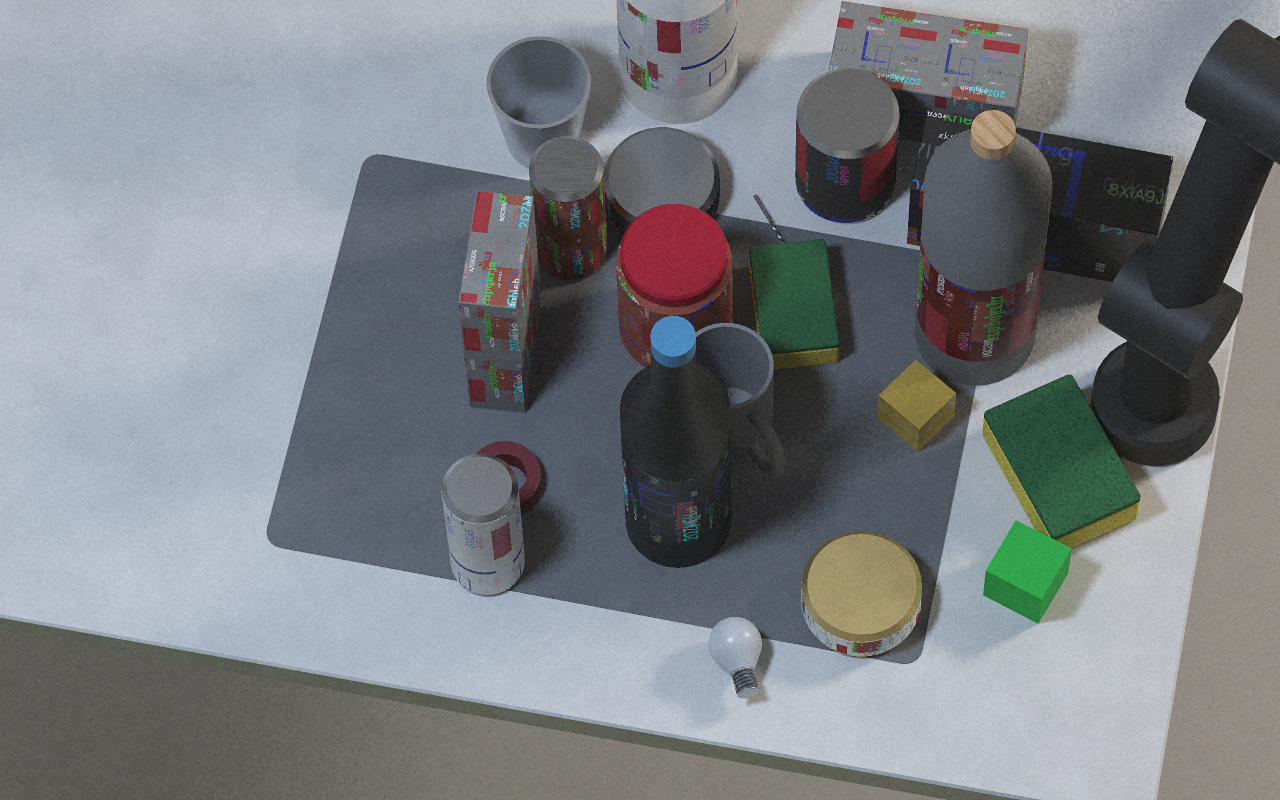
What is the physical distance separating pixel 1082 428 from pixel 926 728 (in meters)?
0.25

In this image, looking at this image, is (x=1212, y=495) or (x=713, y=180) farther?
(x=1212, y=495)

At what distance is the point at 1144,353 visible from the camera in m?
3.66

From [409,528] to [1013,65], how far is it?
55.5 cm

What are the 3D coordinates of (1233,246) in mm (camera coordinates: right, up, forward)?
(404, 104, 3578)

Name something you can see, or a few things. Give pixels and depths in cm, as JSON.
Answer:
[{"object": "cube", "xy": [1027, 571], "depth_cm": 369.8}, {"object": "cup", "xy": [538, 93], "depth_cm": 389.2}]

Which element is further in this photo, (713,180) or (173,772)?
(173,772)

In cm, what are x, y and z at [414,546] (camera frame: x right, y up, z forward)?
(-16.1, -10.5, 376.3)

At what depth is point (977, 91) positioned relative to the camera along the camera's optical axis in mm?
3825

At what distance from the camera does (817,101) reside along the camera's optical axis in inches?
149.05

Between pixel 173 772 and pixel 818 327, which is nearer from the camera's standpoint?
pixel 818 327

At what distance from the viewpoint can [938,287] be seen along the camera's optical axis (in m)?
3.69

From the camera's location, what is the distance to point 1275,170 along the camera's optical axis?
15.927 ft

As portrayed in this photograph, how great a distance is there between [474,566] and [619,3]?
1.404ft

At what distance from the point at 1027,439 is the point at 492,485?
0.40 meters

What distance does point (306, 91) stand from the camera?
3922mm

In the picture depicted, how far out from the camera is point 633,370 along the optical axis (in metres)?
3.82

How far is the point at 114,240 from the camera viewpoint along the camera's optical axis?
3.87 m
